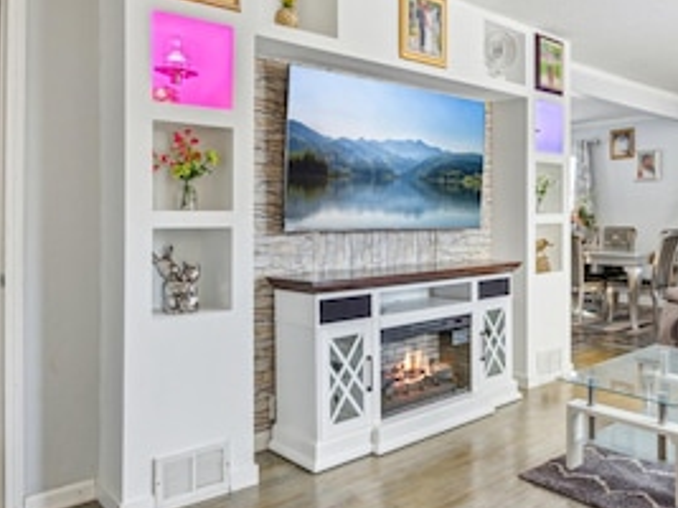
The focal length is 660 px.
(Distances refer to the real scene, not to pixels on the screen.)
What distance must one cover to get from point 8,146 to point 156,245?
26.4 inches

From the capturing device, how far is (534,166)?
423 centimetres

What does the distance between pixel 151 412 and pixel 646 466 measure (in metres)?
2.12

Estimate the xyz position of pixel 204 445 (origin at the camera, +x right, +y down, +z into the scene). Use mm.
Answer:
(-523, 783, 2832)

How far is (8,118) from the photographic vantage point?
2644 millimetres

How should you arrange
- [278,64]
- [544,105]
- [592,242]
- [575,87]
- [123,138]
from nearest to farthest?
[123,138]
[278,64]
[544,105]
[575,87]
[592,242]

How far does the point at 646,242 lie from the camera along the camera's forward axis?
24.6 feet

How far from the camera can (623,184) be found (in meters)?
7.77

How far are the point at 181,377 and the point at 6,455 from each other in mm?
669

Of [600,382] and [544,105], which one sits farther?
[544,105]

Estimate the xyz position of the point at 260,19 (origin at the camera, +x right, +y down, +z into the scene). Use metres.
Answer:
(-0.33, -1.05, 2.99)

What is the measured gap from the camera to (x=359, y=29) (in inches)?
129

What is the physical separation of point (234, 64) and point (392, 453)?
1.95 metres

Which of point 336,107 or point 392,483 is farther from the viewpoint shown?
point 336,107

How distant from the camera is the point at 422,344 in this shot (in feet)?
11.7

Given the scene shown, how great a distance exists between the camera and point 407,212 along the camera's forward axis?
3.79 m

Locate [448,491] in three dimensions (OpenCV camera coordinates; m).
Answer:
(0.48, 1.00, 2.79)

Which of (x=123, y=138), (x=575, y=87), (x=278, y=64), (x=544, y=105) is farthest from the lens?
(x=575, y=87)

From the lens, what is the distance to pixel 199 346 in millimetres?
2825

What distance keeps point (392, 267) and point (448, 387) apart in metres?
0.74

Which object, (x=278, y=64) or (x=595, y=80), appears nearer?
(x=278, y=64)

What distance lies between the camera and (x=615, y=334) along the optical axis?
19.9ft

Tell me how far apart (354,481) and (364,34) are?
2.14m
